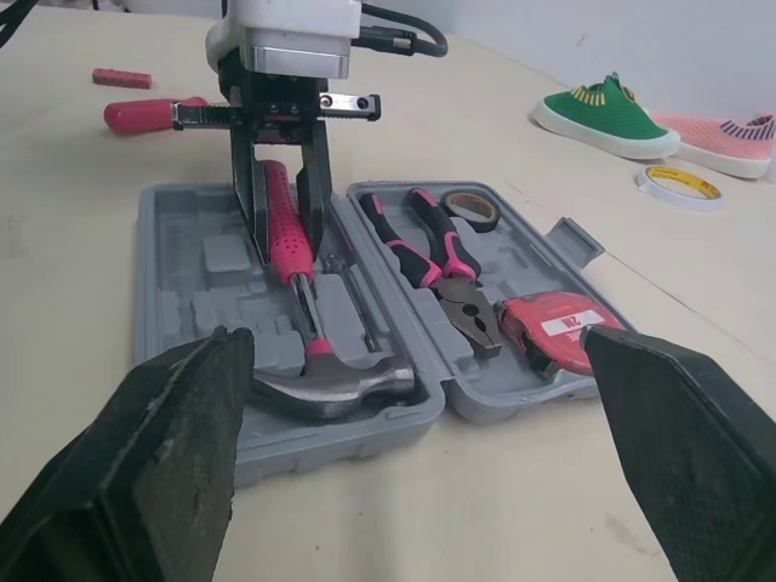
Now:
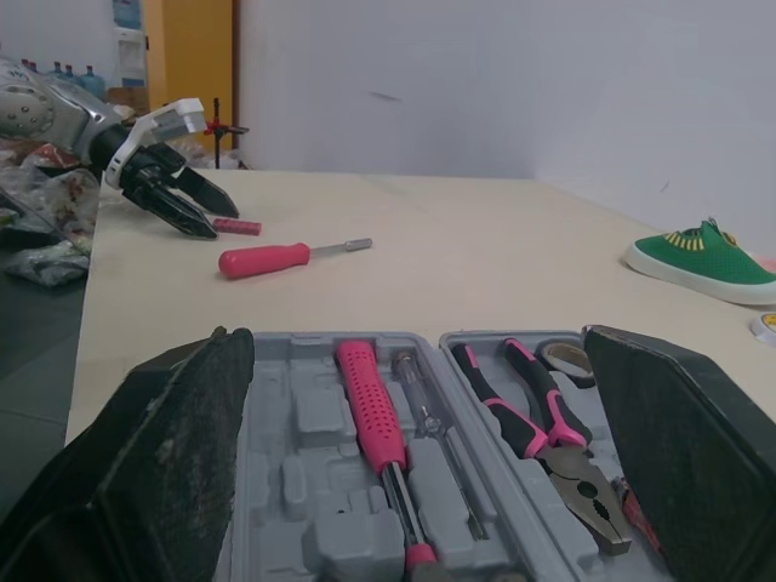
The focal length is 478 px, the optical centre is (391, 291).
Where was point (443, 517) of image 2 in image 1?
[343, 335]
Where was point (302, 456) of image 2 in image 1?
[212, 292]
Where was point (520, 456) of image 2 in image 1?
[415, 286]
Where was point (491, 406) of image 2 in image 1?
[393, 247]
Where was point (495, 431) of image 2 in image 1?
[394, 267]
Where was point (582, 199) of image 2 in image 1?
[500, 55]
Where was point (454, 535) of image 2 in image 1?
[352, 348]
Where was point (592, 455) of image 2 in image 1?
[480, 285]
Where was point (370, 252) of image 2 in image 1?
hidden
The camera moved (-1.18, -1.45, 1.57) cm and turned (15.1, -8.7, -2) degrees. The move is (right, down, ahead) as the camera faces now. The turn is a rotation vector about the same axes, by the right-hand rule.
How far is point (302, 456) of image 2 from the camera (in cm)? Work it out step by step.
In image 1: (212, 292)
Lens distortion: small
Corrected for the turn = (212, 292) rotated by (-15.1, 8.7, 2) degrees = (285, 413)
Shift in y = 413 − 456 = -43 px
Pixels from centre = 413 − 291 = 122 px
Depth = (focal length × move down − pixels from centre × move ahead) ÷ shift = (478 × (-1.45) − 122 × 1.57) ÷ (-43) = (-693.1 − 191.54) ÷ (-43) = -884.64 ÷ (-43) = 20.6 cm
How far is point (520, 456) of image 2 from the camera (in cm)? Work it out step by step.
In image 1: (415, 286)
Lens distortion: small
Corrected for the turn = (415, 286) rotated by (-15.1, 8.7, 2) degrees = (489, 418)
Shift in y = 418 − 456 = -38 px
Pixels from centre = 418 − 291 = 127 px
Depth = (focal length × move down − pixels from centre × move ahead) ÷ shift = (478 × (-1.45) − 127 × 1.57) ÷ (-38) = (-693.1 − 199.39) ÷ (-38) = -892.49 ÷ (-38) = 23.5 cm
